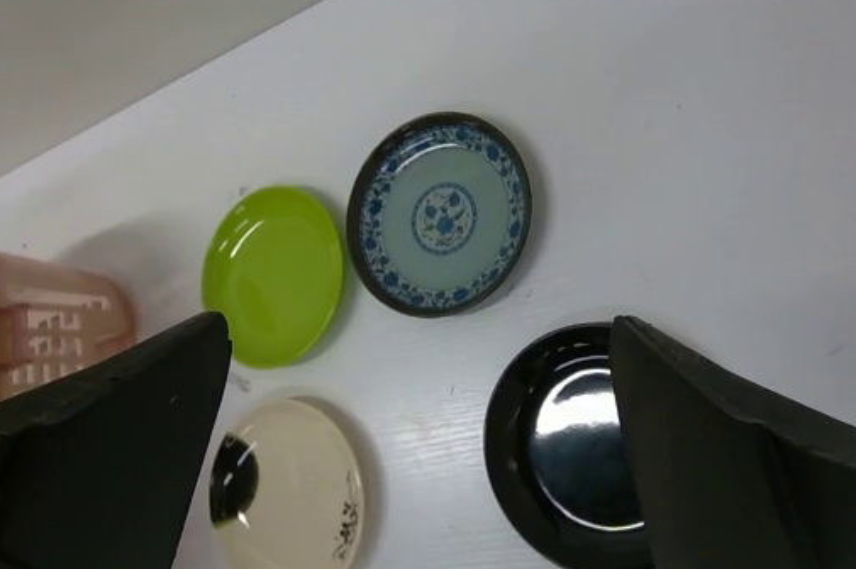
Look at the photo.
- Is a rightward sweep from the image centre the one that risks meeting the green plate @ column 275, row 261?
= no
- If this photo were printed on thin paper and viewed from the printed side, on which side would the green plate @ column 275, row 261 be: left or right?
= left
